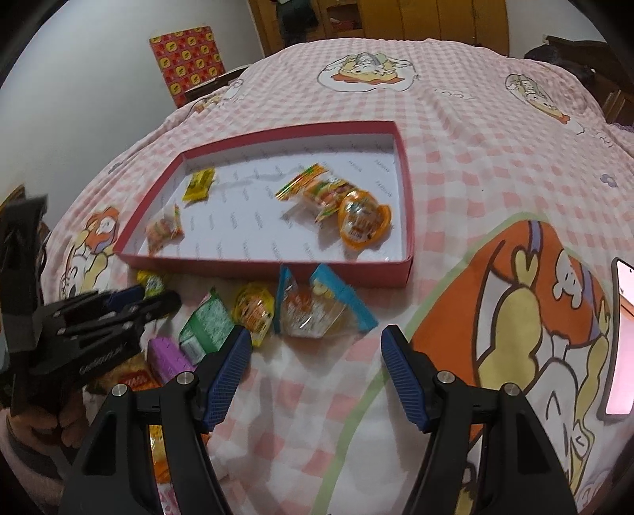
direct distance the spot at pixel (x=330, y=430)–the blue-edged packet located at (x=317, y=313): 7 centimeters.
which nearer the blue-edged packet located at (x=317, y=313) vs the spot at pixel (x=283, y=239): The blue-edged packet located at (x=317, y=313).
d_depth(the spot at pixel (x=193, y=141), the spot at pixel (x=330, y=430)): 25 centimeters.
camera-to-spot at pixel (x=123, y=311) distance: 13 centimeters.
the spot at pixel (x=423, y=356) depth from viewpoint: 9 centimeters.
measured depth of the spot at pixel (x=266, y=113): 39 centimeters.
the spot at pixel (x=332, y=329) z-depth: 14 centimeters.
